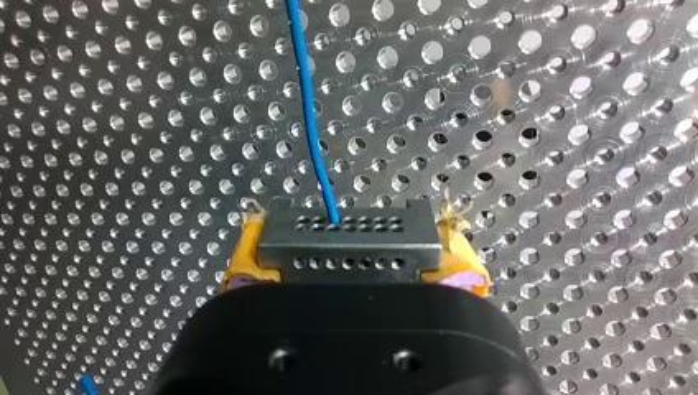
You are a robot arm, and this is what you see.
how about the connector seen at (x=346, y=236), is it farther than 5.7cm from the camera
=> yes
For this image, determine the depth of the spot at pixel (x=476, y=191).
=> approximately 24.8cm
Tell me how far into the scene the spot at pixel (x=550, y=173) sits, measured from the camera.
=> approximately 23.2cm
From the camera, how far is the spot at pixel (x=40, y=269)?
=> approximately 34.7cm
Now find how far the spot at pixel (x=557, y=178) is from the connector seen at (x=346, y=236).
=> approximately 14.9cm
Check: the spot at pixel (x=506, y=252) nearer than 60cm to camera?
=> yes
